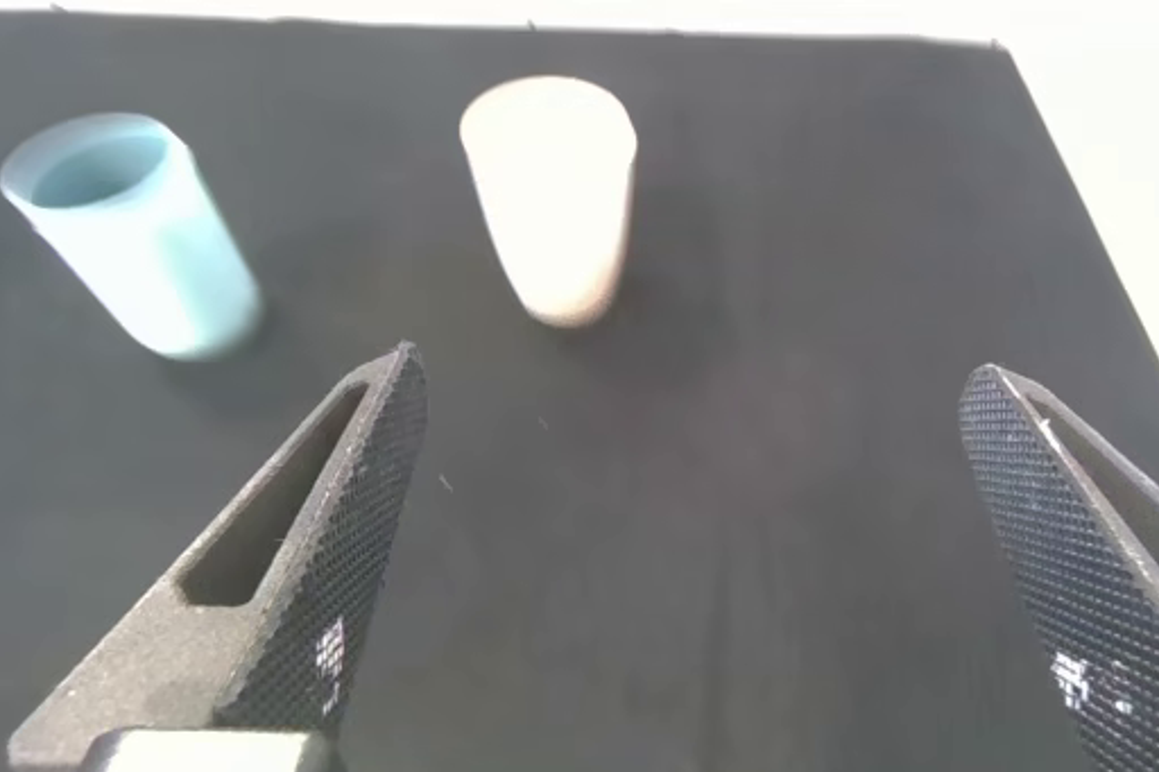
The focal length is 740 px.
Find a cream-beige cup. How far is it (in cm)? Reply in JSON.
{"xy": [551, 195], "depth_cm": 33.9}
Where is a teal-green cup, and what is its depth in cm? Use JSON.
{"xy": [132, 232], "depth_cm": 32.9}
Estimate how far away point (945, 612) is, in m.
0.32
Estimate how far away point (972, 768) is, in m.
0.29
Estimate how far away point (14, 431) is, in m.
0.37
